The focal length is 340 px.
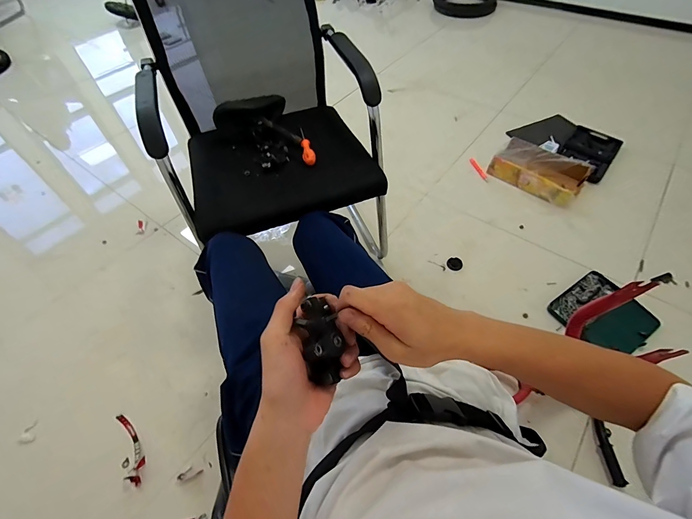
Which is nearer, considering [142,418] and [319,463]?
[319,463]

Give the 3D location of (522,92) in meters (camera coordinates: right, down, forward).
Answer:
(0.894, -0.848, 1.703)

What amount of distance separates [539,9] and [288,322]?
2818 millimetres

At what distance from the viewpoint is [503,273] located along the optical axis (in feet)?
3.901

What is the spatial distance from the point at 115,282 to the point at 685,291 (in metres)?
1.977

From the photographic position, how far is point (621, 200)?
134.3 centimetres

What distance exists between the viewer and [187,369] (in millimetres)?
1050

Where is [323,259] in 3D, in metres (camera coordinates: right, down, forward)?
(-0.046, 0.000, 0.674)

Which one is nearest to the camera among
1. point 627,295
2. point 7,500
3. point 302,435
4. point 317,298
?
point 302,435

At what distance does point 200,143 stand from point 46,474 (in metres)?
0.989

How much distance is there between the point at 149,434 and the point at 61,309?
0.591 meters

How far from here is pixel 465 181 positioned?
148.6cm

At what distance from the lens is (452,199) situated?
142.0 cm

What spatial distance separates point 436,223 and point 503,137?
0.728m

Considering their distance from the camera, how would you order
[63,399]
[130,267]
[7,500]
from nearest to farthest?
[7,500] → [63,399] → [130,267]

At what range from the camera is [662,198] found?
137.2 cm

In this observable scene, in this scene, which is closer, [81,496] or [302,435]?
[302,435]

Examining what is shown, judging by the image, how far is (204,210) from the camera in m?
0.818

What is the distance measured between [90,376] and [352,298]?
3.855 ft

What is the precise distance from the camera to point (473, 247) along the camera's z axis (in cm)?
126.1

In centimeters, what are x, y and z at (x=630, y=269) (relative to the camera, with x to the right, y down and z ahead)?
(99.2, 3.5, 117.2)

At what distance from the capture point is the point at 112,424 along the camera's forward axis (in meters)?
1.008

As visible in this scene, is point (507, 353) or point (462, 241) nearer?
point (507, 353)
